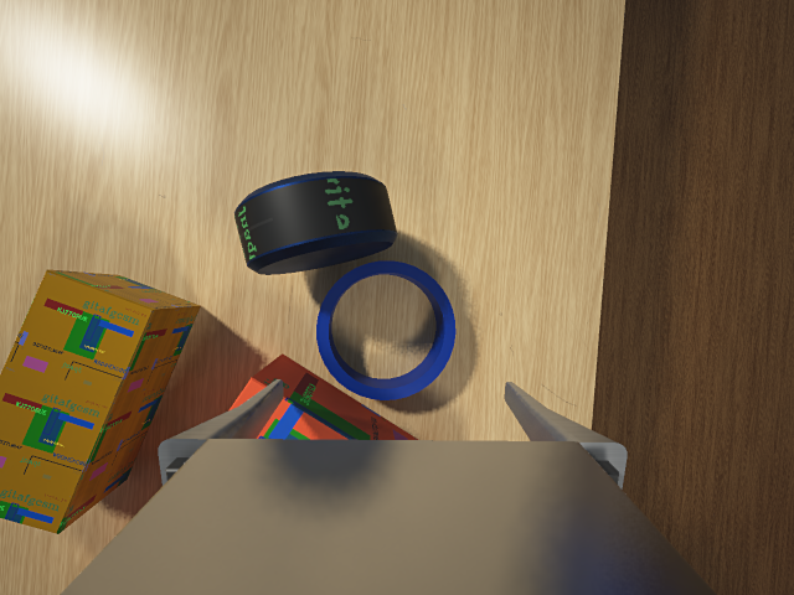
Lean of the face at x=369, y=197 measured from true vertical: 47°
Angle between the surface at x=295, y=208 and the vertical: 82°
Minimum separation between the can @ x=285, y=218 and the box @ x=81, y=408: 51 mm
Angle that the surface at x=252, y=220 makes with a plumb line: 50°
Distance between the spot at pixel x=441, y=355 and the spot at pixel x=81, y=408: 198 mm
